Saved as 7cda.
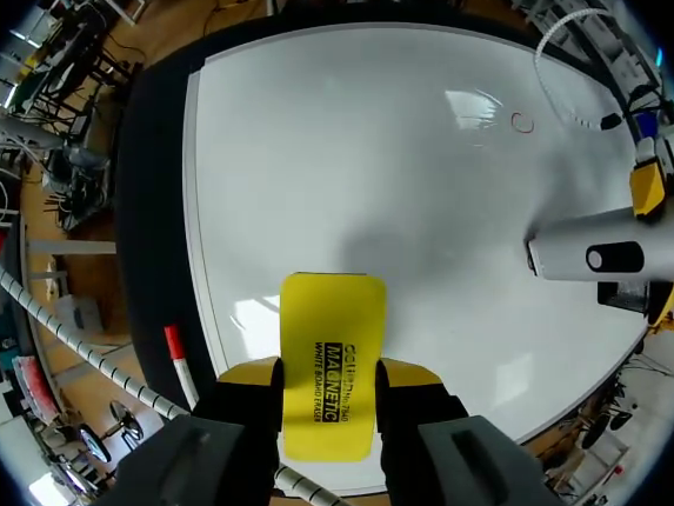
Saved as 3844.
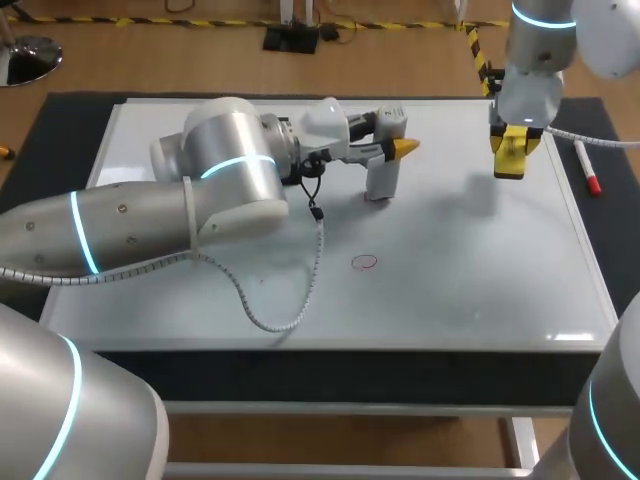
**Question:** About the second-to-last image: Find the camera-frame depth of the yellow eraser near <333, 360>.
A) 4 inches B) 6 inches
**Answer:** A)

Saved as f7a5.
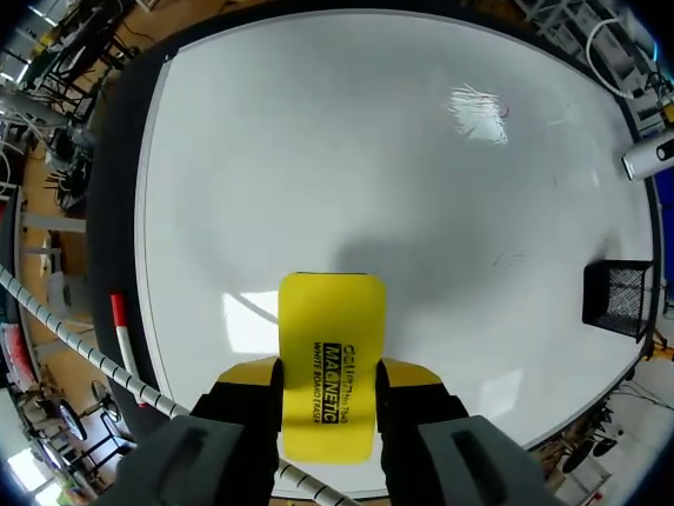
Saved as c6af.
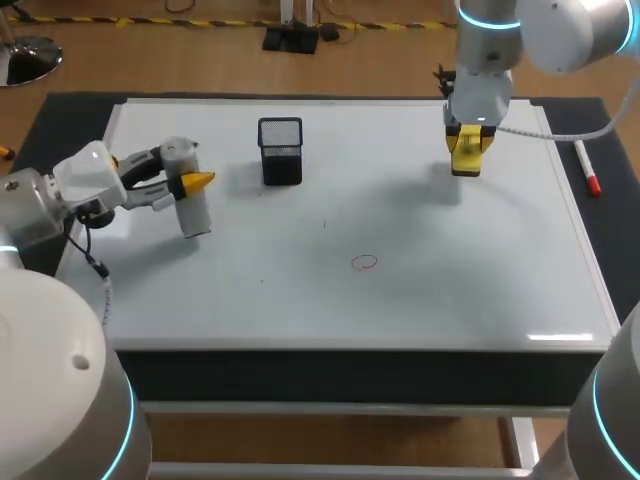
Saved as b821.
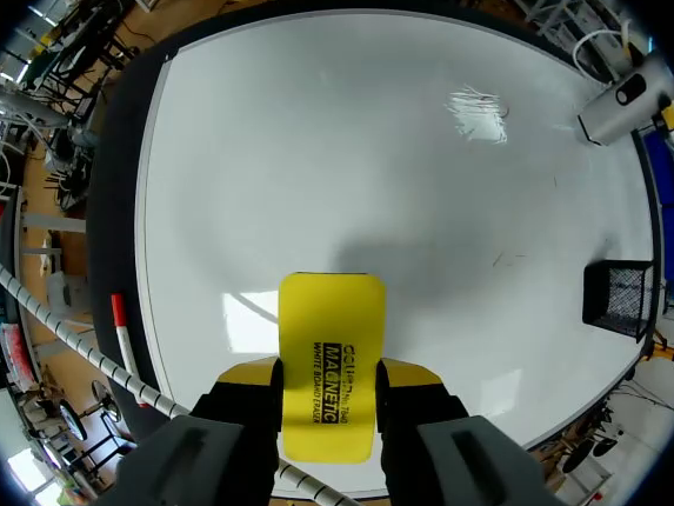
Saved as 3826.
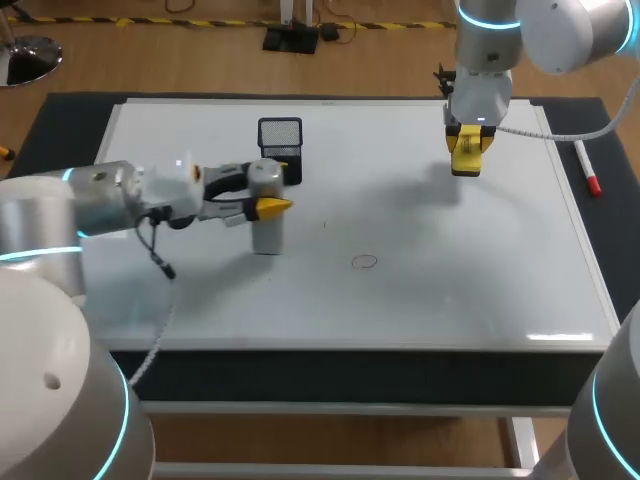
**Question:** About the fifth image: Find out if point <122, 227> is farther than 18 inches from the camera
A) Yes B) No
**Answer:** B)

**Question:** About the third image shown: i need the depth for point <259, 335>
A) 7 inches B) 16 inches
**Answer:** A)

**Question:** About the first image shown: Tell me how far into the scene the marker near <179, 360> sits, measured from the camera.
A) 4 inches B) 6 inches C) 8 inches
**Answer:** C)

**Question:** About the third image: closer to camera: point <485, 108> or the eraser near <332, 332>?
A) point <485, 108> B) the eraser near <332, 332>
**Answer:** B)

